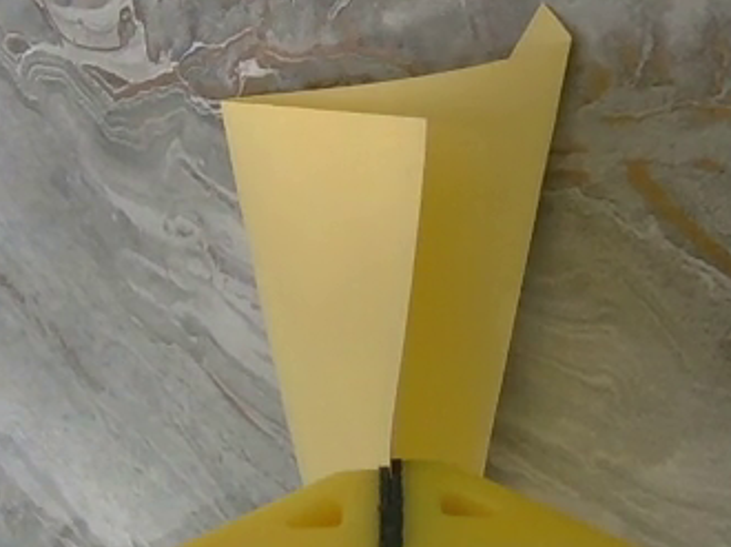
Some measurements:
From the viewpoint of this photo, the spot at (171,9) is 0.17 meters away.
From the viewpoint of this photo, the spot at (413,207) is 0.13 meters away.
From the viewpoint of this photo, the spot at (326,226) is 0.15 meters away.
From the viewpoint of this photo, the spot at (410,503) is 0.08 meters away.
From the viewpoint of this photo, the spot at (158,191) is 0.20 meters away.
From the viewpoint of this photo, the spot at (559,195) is 0.11 meters away.
